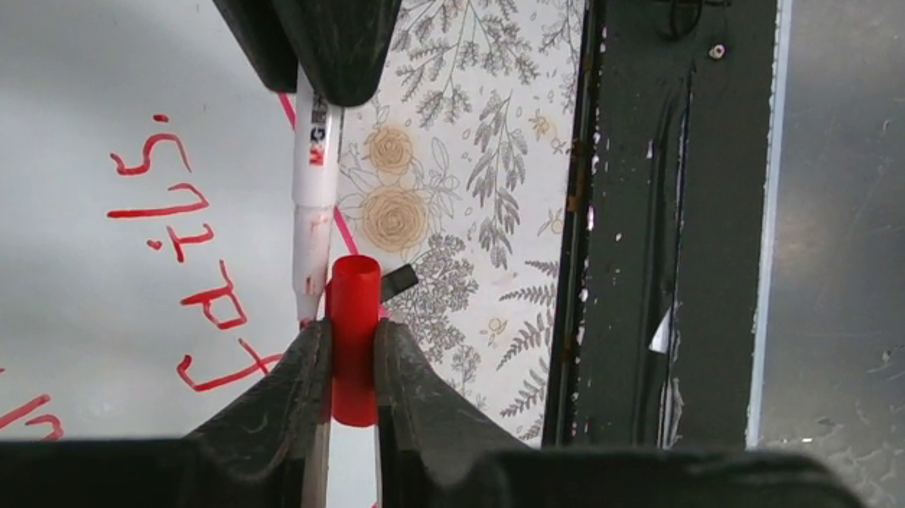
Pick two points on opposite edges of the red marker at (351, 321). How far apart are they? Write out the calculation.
Actual size ≈ 3.9 cm
Edge pixels: (348, 424), (354, 256)
Apparent size = √((354 - 348)² + (424 - 256)²) = 168 px
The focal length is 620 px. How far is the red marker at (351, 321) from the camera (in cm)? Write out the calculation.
Distance from the camera = focal length × actual size / apparent size = 620 × 3.9 / 168 = 14.4 cm
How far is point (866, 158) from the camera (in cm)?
41.4
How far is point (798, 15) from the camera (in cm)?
40.8
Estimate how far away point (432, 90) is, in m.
0.382
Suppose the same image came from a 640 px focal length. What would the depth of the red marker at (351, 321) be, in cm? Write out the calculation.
Distance from the camera = focal length × actual size / apparent size = 640 × 3.9 / 168 = 14.9 cm
